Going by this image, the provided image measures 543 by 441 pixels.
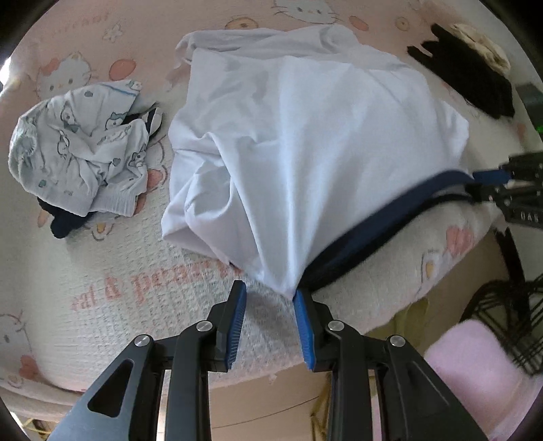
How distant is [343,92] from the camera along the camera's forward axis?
130 mm

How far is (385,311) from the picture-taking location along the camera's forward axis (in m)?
0.118

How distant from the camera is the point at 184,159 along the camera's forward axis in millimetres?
146

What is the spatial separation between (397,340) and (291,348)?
0.070m

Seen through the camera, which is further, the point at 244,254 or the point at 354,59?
the point at 354,59

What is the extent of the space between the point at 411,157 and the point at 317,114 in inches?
2.87

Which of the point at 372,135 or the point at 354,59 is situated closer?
the point at 372,135

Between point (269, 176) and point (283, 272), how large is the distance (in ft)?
0.187

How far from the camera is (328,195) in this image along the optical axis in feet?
0.361

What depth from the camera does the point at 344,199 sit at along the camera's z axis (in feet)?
0.368

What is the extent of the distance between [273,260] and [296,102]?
0.373 feet

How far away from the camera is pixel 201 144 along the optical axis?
140 millimetres

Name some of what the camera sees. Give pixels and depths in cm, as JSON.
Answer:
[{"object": "white garment", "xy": [305, 142], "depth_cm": 12.2}]

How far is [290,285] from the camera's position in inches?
4.12

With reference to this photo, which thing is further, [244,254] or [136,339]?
[244,254]

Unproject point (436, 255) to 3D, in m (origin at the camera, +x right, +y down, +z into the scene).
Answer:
(0.135, 0.021, 0.130)

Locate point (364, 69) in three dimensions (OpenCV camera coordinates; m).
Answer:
(0.087, -0.147, 0.136)

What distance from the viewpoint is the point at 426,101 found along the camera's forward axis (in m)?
0.129
